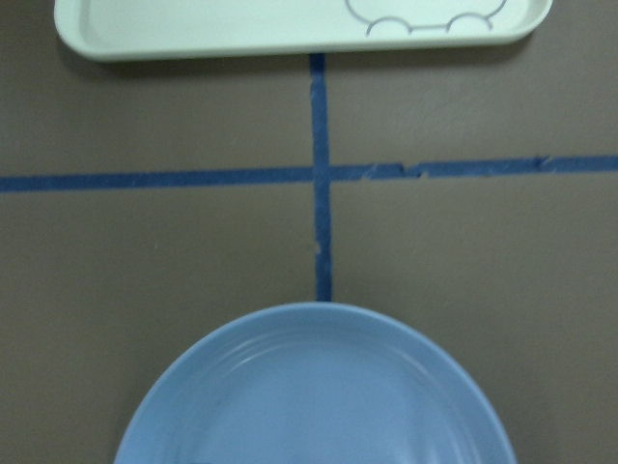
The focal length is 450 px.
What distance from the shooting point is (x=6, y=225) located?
0.938ft

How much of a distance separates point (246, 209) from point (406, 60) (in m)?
0.143

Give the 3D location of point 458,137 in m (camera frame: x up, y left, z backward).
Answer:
(0.059, -0.094, -0.283)

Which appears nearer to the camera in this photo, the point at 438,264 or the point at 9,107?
the point at 438,264

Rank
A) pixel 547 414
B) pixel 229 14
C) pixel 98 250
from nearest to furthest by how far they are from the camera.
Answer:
1. pixel 547 414
2. pixel 98 250
3. pixel 229 14

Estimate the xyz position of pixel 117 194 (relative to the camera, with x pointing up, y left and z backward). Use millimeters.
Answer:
(23, 124, -287)

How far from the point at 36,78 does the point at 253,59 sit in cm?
15.0

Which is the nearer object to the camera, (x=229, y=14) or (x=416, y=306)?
(x=416, y=306)

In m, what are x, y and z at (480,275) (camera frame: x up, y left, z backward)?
(-0.027, -0.102, -0.269)

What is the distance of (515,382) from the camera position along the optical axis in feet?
0.844

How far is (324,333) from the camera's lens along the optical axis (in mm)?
265

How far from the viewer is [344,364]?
0.865ft

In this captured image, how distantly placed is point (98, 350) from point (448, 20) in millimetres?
306

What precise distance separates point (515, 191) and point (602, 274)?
2.73 inches

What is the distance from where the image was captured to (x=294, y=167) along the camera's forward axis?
0.935 feet

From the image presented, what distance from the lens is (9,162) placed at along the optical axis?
0.294 meters

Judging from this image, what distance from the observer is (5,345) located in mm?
272

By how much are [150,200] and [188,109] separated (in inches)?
2.56

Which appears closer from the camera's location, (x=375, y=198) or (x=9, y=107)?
(x=375, y=198)

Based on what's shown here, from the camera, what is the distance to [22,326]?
0.274m

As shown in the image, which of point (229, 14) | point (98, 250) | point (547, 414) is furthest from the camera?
point (229, 14)

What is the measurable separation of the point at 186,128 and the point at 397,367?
20.0 cm

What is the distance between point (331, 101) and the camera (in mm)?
291
